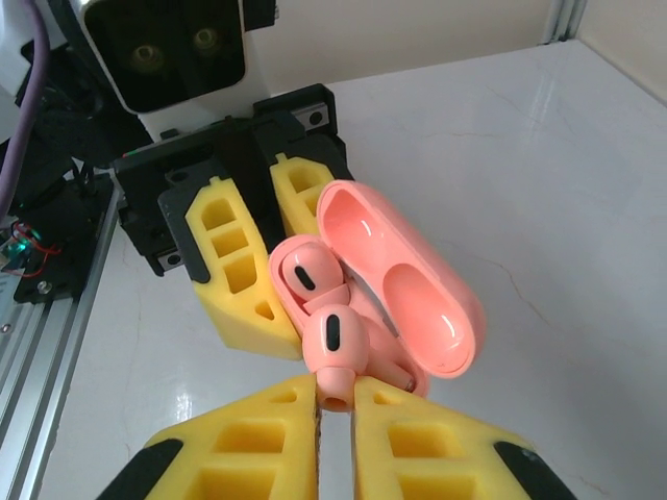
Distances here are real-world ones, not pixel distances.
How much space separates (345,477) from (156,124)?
10.17 inches

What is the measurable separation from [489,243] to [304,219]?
1.036 ft

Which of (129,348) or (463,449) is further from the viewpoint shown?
(129,348)

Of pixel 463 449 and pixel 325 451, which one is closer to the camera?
pixel 463 449

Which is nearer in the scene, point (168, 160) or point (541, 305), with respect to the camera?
point (168, 160)

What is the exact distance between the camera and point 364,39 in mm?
673

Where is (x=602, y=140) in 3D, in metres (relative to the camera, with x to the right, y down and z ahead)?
(0.326, -0.132, 0.487)

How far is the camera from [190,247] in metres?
0.13

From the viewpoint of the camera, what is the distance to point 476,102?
1.857ft

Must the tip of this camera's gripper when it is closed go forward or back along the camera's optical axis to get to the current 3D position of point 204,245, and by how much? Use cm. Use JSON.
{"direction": "forward", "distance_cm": 3.6}

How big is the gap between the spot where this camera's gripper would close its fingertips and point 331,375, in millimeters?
13

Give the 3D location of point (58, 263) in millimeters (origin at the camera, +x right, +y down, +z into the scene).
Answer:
(-298, 14, 443)

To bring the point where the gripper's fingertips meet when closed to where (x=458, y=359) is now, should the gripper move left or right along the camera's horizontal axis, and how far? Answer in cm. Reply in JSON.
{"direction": "right", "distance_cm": 2.7}

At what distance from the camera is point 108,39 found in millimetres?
124

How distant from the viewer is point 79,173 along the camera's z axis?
46.1cm

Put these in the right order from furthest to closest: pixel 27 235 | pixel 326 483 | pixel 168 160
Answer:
pixel 27 235 → pixel 326 483 → pixel 168 160

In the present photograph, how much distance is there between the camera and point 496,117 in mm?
539

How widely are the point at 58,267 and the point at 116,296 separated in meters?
0.08

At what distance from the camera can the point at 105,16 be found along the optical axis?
0.389ft

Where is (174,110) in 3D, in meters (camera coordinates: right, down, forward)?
(-0.062, -0.055, 0.162)

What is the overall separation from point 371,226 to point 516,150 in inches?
17.86

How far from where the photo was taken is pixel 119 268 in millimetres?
442

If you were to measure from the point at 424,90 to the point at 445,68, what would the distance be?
0.07 m

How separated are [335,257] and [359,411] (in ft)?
0.16

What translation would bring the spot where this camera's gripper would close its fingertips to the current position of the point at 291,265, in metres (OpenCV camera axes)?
(-0.012, -0.029, 0.020)

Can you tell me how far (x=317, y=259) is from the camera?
0.369ft

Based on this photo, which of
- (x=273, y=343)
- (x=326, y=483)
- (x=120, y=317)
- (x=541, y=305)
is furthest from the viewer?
(x=120, y=317)
